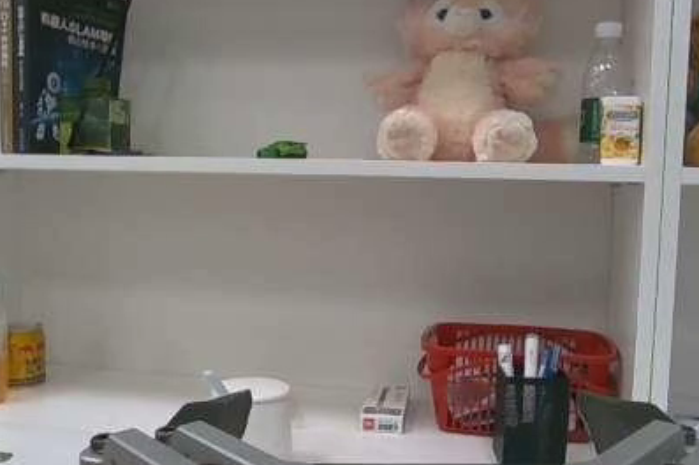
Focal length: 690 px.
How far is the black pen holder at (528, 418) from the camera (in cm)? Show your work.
Real span ≈ 8.0 cm
Edge pixels: (495, 418), (567, 418)
Span in pixels = 567 − 495 = 72 px
Depth = focal length × real span ÷ span in pixels = 690 × 8.0 ÷ 72 = 76.7 cm
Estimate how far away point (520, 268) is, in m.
1.02
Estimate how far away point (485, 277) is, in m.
1.03
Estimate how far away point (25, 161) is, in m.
0.88
